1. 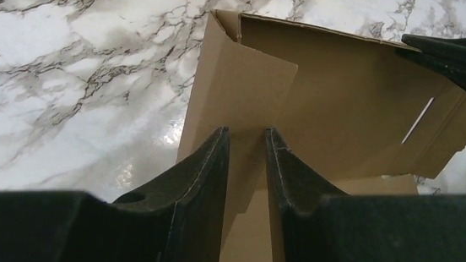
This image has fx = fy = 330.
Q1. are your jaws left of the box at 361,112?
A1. yes

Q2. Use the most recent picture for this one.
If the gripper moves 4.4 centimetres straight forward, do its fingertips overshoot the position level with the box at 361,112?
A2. no

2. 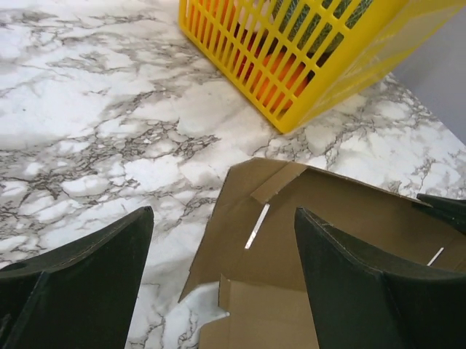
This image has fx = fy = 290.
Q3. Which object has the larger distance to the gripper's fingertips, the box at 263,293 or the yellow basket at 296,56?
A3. yellow basket

